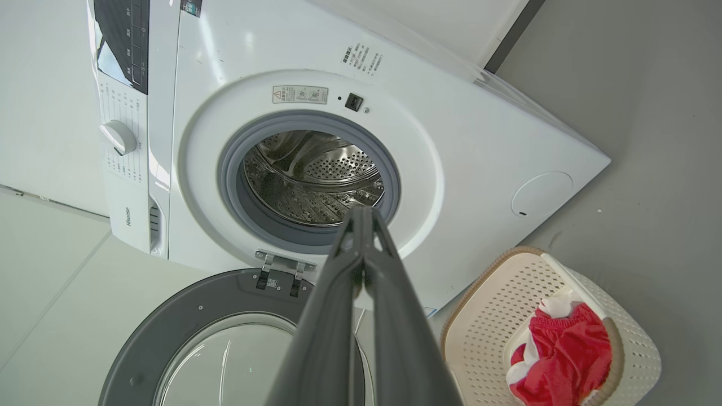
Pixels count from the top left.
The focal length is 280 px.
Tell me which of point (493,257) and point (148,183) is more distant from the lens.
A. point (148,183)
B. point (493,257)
B. point (493,257)

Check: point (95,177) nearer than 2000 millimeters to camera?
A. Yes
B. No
A. Yes

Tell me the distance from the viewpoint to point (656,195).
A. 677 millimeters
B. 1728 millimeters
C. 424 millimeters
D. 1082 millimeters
C. 424 millimeters

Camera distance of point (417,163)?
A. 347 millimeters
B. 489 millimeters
B. 489 millimeters

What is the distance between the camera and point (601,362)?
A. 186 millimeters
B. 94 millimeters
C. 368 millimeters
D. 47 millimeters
C. 368 millimeters

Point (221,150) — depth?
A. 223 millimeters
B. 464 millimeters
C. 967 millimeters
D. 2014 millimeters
B. 464 millimeters

